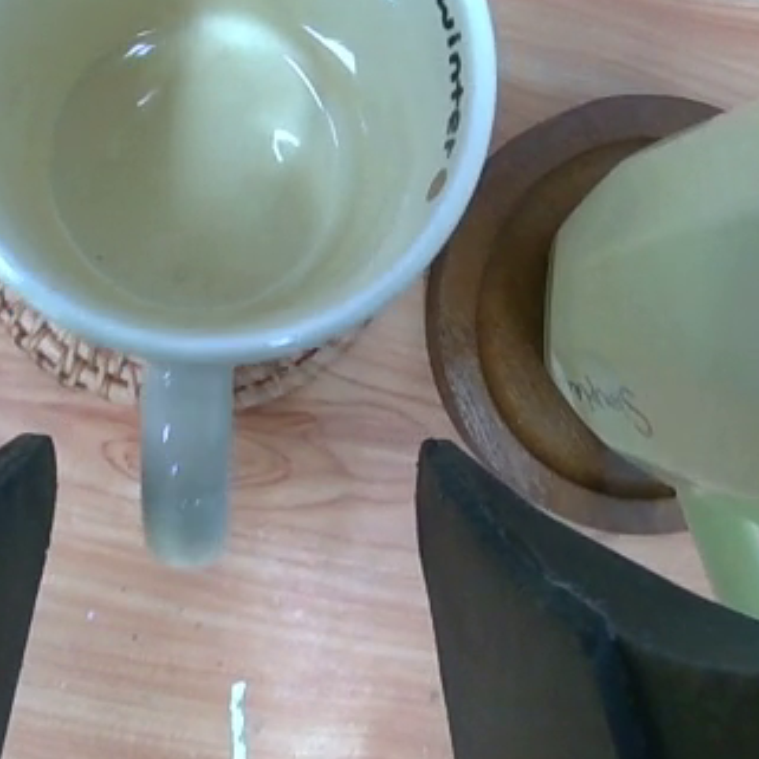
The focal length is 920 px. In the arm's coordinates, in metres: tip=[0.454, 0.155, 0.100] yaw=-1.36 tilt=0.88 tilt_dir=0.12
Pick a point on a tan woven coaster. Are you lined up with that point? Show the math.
Tan woven coaster: pixel (81, 365)
Spot straight below the gripper: (232, 462)
Gap right in the image ≈ -0.032 m
Gap up in the image ≈ 0.015 m
Image right, in the arm's axes = (cos(yaw), sin(yaw)) = (cos(-1.36), sin(-1.36)) = (0.209, -0.978)
Image up, in the arm's axes = (-sin(yaw), cos(yaw)) = (0.978, 0.209)
Move = gap right · image right + gap up · image up = -0.032 · (0.209, -0.978) + 0.015 · (0.978, 0.209) = (0.008, 0.034) m
Target = tip + move = (0.454, 0.155) + (0.008, 0.034) = (0.462, 0.189) m
Length of the move = √(0.008² + 0.034²) = 0.035 m
Lined up (within 0.02 m)? 0.035 ≥ 0.02, so no
